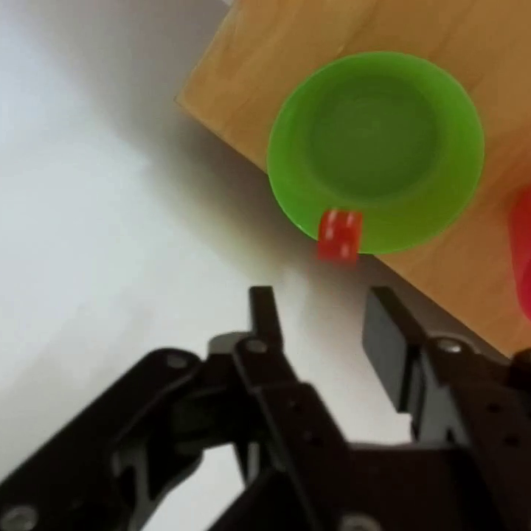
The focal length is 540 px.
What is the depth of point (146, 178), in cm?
39.1
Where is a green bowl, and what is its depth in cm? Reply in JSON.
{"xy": [377, 133], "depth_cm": 34.3}
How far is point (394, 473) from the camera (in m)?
0.09
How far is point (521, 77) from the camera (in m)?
0.31
